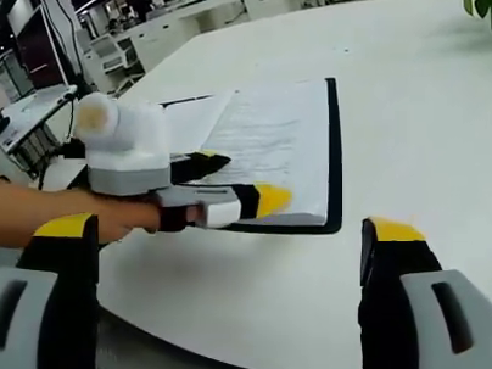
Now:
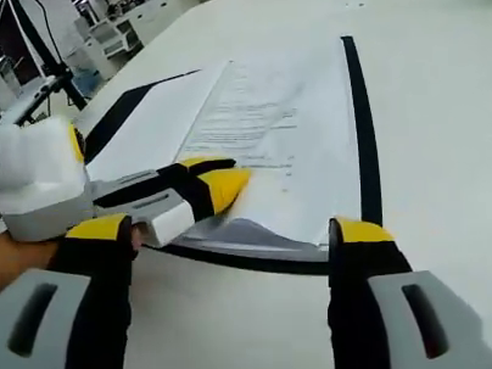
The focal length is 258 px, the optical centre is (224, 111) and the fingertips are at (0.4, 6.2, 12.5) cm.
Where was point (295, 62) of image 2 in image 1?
[288, 97]
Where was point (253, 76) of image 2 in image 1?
[254, 105]
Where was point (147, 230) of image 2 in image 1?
[202, 213]
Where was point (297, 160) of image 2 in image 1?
[290, 173]
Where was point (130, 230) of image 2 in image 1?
[186, 208]
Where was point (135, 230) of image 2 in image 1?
[192, 210]
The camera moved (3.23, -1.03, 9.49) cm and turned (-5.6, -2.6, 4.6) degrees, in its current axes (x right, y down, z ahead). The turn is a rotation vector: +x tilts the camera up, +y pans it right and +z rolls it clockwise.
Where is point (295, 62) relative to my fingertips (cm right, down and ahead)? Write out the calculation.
In image 1: (288, 97)
Lens distortion: small
Without the rotation = (288, 97) rotated by (5.6, 2.6, -4.6) degrees = (299, 65)
Parallax in x = 299 - 295 = 4 px, too small to triangulate
Depth by eye: about 32.6 cm
Right of the camera: about 9.3 cm
Down from the camera: about -6.4 cm
Offset = (right, down, depth) - fingertips = (9.3, -6.4, 32.6) - (0.4, 6.2, 12.5) = (8.9, -12.6, 20.1) cm
If I closed now, would that point be between the fingertips? no
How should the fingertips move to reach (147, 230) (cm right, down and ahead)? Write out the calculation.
In image 1: (202, 213)
Lens distortion: too large to triangulate
Depth by eye: about 13.7 cm
Right of the camera: about -4.6 cm
Down from the camera: about 7.1 cm
Offset = (right, down, depth) - fingertips = (-4.6, 7.1, 13.7) - (0.4, 6.2, 12.5) = (-5.0, 0.9, 1.2) cm
If I closed now, would that point be between the fingertips? maybe
